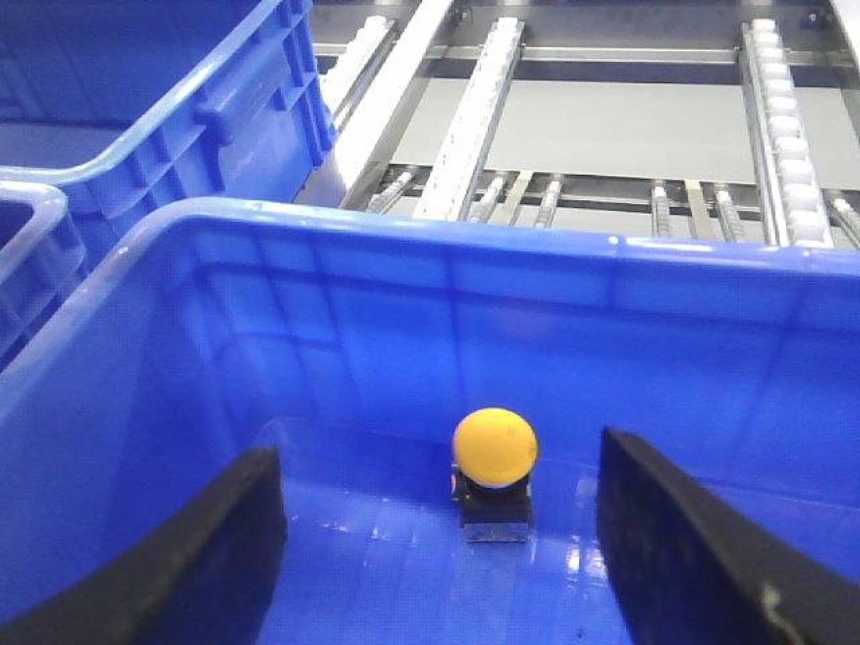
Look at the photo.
How far to the left or right of where the gripper is pointing is the yellow button at <496, 464>? Use cm.
2.8 right
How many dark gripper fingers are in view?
Two fingers
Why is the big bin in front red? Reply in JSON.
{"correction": "The big bin in front is blue, not red."}
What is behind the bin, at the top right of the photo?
It is a metal rack with rows of rollers.
